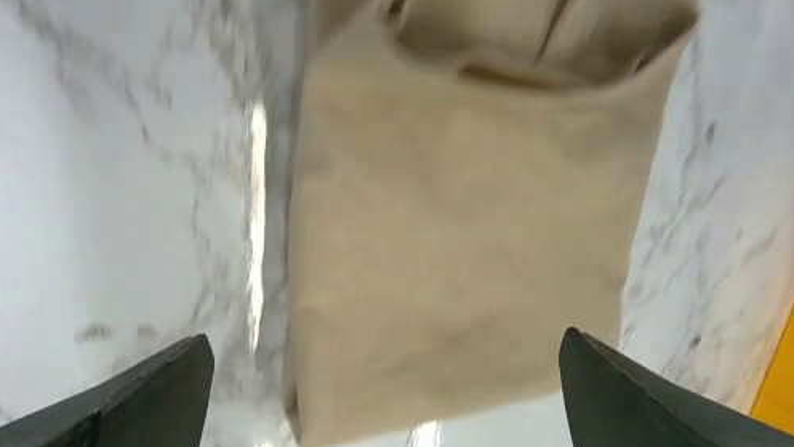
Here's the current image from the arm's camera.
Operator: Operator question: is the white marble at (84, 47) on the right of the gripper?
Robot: no
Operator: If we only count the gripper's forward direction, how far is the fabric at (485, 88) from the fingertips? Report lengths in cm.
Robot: 14.5 cm
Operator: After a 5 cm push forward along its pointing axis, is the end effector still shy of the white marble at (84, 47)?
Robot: yes
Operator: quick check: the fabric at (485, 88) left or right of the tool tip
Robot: right
